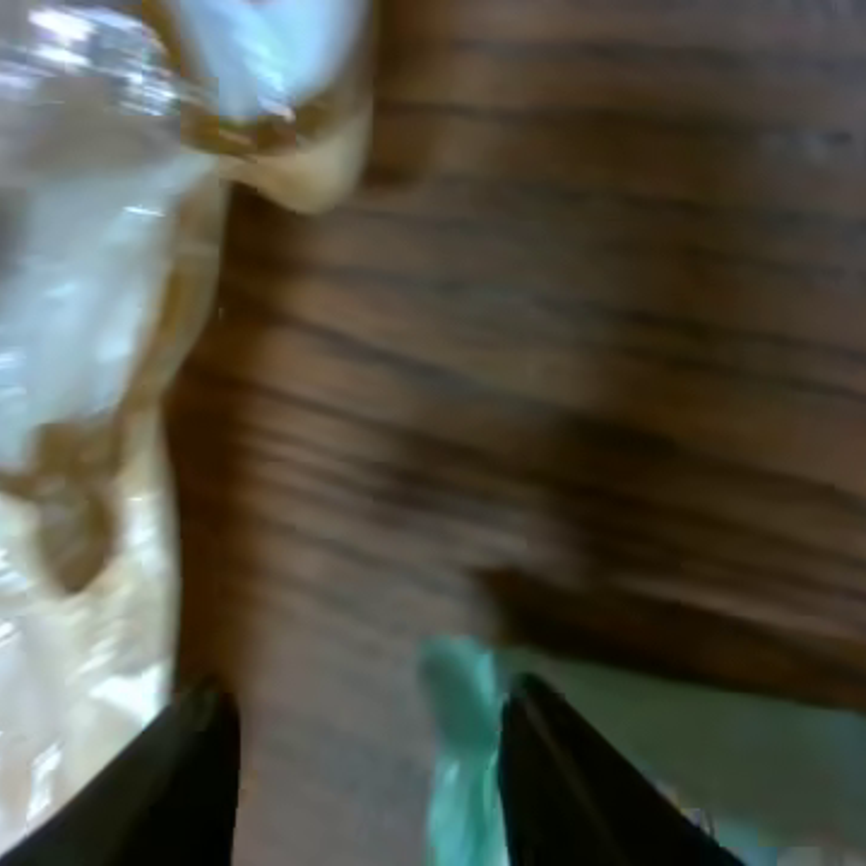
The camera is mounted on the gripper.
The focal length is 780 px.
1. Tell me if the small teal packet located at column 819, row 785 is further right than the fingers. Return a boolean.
true
